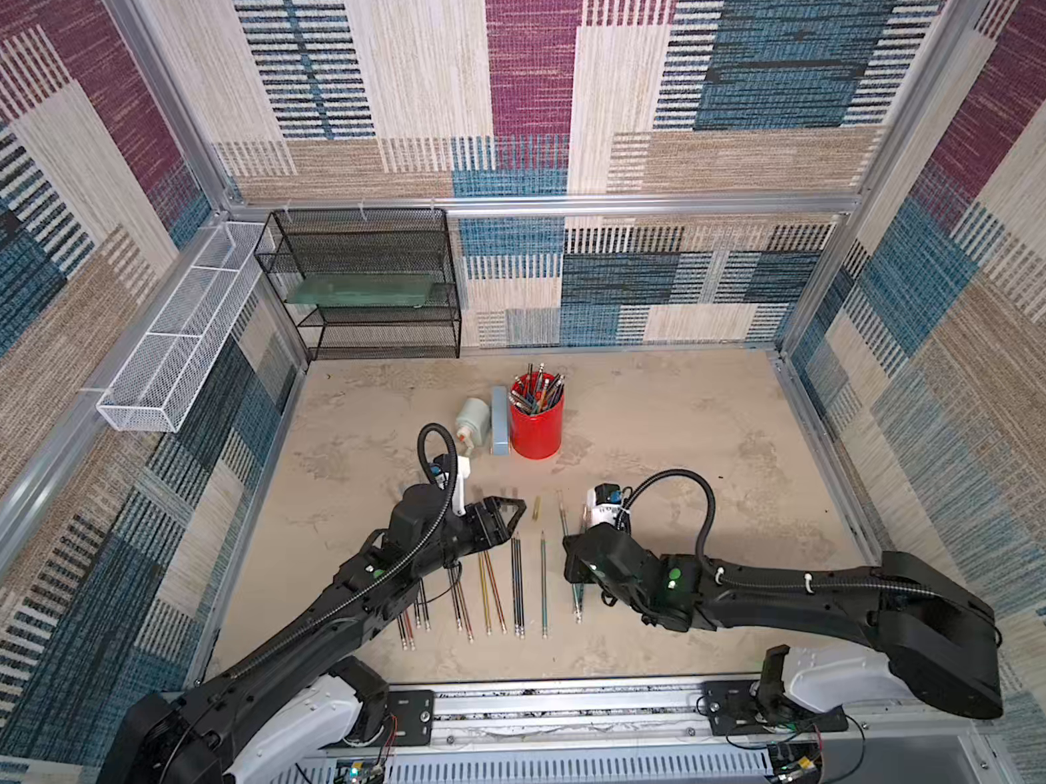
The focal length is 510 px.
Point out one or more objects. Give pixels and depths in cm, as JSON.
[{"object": "dark blue pencil clear cap", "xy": [515, 555], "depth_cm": 90.6}]
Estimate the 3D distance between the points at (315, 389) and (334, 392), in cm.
4.6
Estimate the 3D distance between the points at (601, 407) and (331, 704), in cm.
74.0
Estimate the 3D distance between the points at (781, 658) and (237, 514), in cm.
96.3
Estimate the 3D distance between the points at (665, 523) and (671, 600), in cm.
35.8
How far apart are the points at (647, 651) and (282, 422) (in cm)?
90.9
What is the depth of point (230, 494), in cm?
96.2
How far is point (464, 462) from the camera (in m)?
0.758
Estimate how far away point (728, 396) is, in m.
1.143
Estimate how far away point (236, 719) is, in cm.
43.1
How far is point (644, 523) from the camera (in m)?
0.952
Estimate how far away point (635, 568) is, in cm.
62.0
